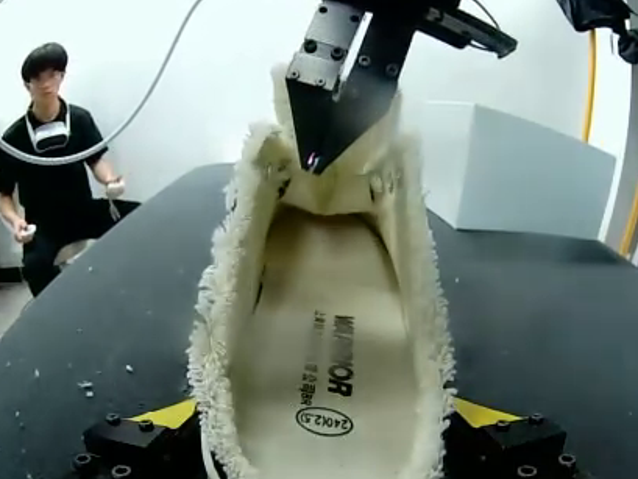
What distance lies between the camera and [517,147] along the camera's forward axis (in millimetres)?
317

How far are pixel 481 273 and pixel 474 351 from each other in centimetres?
10.7

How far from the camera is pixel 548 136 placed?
1.028 feet

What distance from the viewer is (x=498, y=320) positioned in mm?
185

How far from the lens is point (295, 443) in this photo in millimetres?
78

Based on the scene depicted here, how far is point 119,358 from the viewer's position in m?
0.138

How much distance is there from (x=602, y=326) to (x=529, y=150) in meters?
0.223

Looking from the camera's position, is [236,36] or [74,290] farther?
[236,36]

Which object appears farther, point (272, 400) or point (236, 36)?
point (236, 36)

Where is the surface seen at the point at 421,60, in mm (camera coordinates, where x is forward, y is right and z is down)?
(1279, 449, -824)

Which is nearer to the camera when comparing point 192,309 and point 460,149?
point 192,309

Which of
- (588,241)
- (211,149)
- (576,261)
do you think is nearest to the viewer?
(576,261)

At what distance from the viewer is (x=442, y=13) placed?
12.2 cm

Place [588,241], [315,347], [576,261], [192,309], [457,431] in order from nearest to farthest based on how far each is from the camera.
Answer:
[457,431] → [315,347] → [192,309] → [576,261] → [588,241]

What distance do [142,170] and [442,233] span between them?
1497 millimetres

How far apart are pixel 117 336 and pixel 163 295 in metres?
0.046

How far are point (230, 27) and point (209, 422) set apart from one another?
4.856 feet

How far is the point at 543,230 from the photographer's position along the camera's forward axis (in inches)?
14.38

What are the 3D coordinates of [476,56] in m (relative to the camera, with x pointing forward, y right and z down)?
(1.193, 0.685, -0.844)

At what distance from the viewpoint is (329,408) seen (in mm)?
93

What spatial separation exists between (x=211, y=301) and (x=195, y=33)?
1.494 m

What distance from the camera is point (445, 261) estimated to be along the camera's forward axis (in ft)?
0.865

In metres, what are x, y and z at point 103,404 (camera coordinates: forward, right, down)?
(0.109, -0.096, 0.069)
